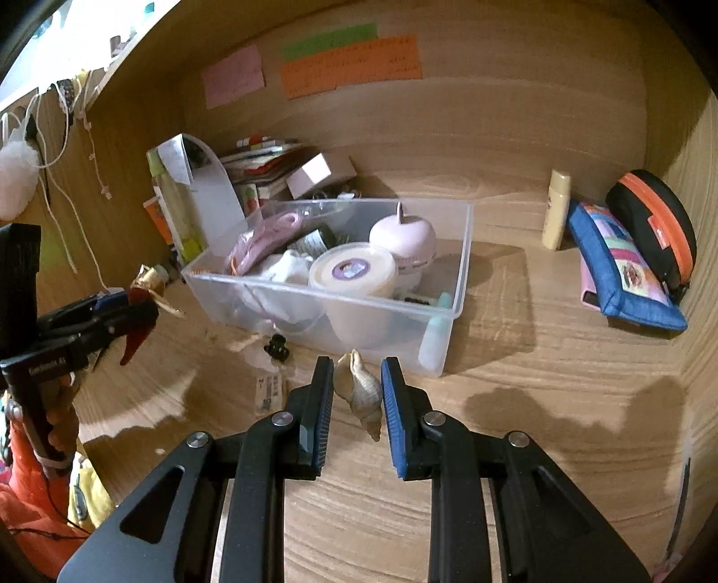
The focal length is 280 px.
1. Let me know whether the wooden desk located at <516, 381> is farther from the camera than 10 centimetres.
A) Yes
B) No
A
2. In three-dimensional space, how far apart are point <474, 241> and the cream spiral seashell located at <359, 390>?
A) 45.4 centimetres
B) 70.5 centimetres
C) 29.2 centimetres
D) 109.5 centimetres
C
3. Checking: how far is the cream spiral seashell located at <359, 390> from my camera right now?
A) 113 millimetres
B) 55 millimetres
A
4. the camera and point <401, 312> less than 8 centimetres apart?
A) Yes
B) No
B
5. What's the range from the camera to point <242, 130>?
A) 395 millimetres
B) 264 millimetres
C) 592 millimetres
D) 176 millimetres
A
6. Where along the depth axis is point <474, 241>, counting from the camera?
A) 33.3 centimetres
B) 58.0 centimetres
A
